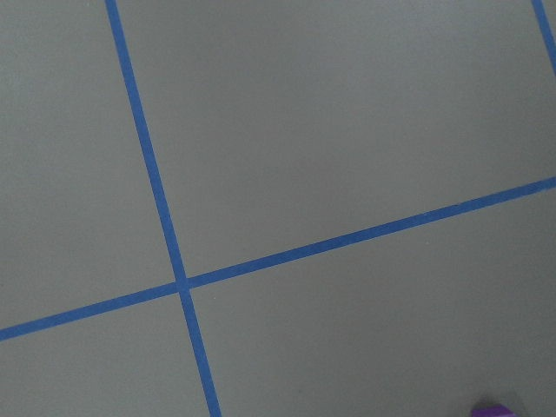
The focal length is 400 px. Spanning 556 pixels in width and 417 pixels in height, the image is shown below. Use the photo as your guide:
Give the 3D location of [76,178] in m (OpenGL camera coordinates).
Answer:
(-0.186, 0.030, -0.372)

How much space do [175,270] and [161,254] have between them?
2.0 cm

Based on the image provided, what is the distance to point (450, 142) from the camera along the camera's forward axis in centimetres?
38.1

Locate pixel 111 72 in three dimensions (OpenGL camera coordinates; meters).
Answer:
(-0.156, 0.130, -0.379)

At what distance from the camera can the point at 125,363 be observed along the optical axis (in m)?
0.363

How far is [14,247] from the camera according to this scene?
1.205 ft

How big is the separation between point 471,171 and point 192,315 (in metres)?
0.291

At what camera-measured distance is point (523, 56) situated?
1.269ft

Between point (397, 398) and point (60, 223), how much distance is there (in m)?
0.346

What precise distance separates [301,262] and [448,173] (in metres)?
0.161

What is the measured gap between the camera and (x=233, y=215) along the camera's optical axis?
37.3cm

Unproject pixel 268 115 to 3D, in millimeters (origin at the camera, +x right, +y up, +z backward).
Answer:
(-10, 89, -379)

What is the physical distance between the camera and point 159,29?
382 millimetres

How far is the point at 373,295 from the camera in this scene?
37.1 centimetres

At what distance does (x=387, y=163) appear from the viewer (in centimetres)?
37.8

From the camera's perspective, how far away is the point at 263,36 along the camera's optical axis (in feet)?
1.257

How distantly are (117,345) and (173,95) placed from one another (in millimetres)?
234

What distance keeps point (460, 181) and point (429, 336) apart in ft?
0.482
